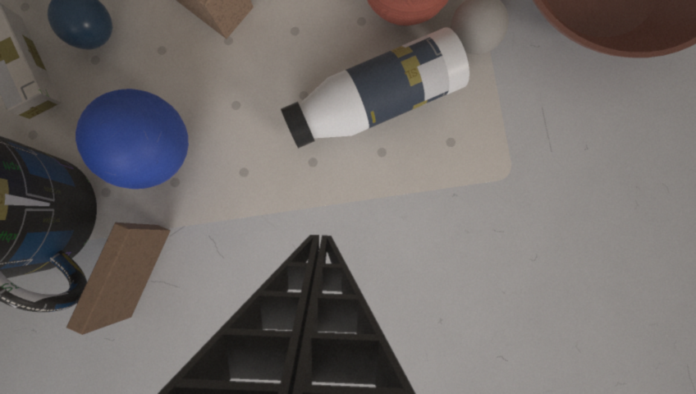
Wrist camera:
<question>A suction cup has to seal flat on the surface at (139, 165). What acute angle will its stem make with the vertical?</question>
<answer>approx. 51°</answer>
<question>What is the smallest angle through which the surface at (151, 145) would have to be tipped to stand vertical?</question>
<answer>approx. 40°</answer>
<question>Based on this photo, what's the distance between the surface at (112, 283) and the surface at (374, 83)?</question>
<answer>approx. 21 cm</answer>
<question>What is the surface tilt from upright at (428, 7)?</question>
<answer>approx. 13°</answer>
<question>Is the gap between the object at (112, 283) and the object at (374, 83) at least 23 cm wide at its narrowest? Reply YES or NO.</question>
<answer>NO</answer>
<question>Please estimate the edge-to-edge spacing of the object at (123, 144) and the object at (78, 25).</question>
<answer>approx. 5 cm</answer>
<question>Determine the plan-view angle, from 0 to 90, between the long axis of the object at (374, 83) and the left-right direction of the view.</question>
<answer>approx. 24°</answer>
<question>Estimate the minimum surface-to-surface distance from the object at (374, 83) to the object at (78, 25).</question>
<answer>approx. 14 cm</answer>
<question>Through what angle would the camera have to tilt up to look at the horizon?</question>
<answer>approx. 84°</answer>
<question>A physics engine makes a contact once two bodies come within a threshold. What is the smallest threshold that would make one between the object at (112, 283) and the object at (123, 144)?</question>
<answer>approx. 2 cm</answer>
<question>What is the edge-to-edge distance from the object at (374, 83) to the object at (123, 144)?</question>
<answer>approx. 7 cm</answer>
